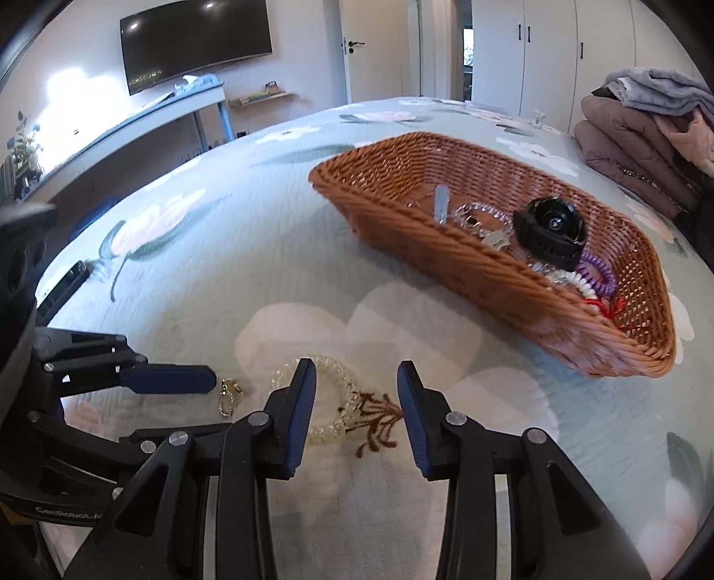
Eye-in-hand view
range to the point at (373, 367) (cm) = 15.5
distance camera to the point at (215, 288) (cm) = 20.7
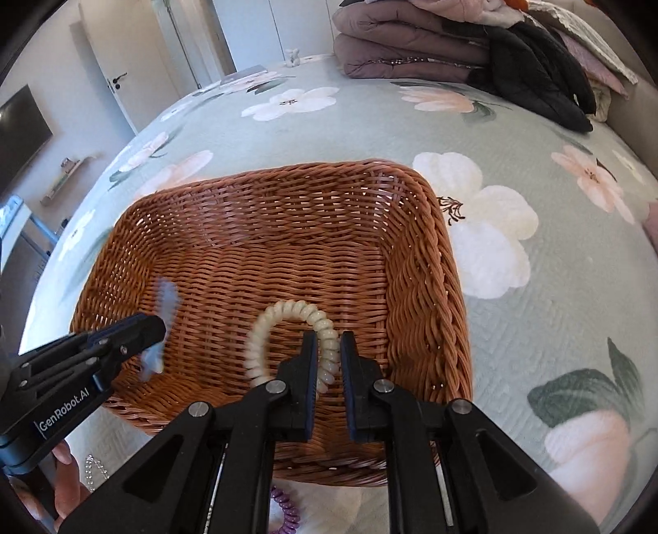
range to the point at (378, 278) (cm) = 16.9
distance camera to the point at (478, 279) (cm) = 16.7
